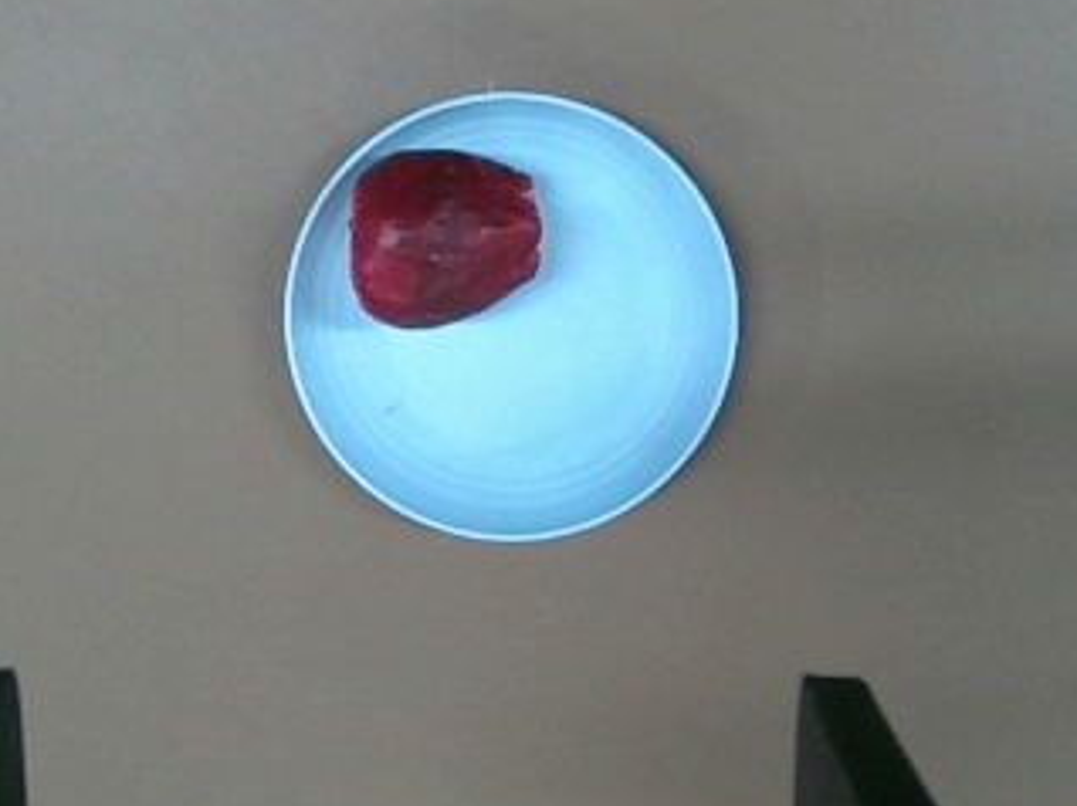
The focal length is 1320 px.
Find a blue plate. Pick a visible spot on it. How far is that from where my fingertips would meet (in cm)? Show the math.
Where the fingertips would meet: pixel (409, 754), depth ≈ 16.4 cm
Blue plate: pixel (523, 421), depth ≈ 59.6 cm
Forward = object depth - fingertip depth = 59.6 - 16.4 = 43.2 cm
Right of the fingertips ≈ 2.5 cm
Down from the fingertips ≈ 1.2 cm
Straight-line distance = √(forward² + right² + down²) = √(43.2² + 2.5² + 1.2²) = 43.3 cm
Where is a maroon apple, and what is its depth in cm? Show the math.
Position in the image: (448, 225)
Edge pixels: (353, 238), (540, 238)
Apparent span = 540 - 353 = 187 px
Real span ≈ 7.3 cm
Depth = focal length · real span / apparent span = 1320 · 7.3 / 187 = 51.5 cm
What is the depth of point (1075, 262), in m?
0.590
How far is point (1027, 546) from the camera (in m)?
0.603
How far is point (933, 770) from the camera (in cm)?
61.4
